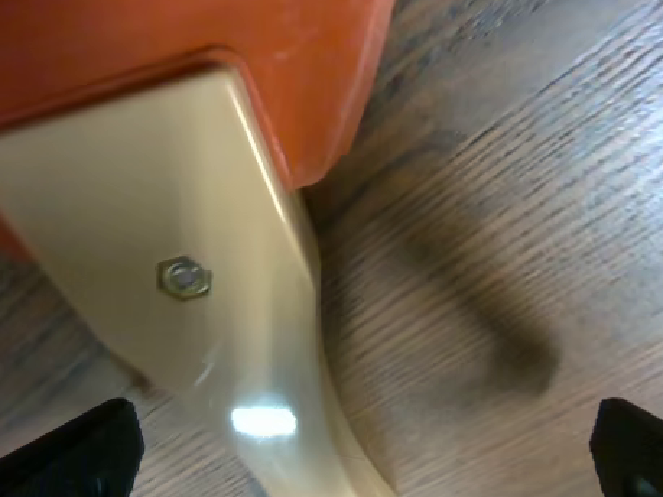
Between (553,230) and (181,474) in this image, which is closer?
(553,230)

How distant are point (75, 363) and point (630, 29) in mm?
114

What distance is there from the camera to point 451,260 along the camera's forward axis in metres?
0.085

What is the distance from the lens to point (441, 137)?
73mm

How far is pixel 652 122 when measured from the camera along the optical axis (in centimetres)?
7.2

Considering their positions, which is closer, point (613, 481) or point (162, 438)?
point (613, 481)

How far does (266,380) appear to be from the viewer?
0.259ft

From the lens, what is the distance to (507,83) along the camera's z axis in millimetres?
69

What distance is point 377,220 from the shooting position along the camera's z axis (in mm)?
81

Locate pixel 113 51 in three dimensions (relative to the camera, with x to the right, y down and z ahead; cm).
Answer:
(-2.4, -2.2, 5.4)

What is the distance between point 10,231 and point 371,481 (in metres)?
0.092

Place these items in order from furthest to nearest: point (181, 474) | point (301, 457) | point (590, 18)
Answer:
1. point (181, 474)
2. point (301, 457)
3. point (590, 18)

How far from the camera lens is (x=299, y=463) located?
0.091m

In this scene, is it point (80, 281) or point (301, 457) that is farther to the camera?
point (301, 457)

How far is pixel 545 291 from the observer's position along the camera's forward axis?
0.293ft

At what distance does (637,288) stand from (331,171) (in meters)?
0.065

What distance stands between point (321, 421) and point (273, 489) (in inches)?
0.84

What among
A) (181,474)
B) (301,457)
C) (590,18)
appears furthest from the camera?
(181,474)

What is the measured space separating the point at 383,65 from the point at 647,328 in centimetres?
7.9

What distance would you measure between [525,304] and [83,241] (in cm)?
7.7

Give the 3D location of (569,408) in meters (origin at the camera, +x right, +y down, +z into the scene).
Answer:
(0.057, 0.038, 0.107)

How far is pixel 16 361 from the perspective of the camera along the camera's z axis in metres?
0.096

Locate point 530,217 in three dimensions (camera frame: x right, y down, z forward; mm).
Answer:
(35, -6, 81)
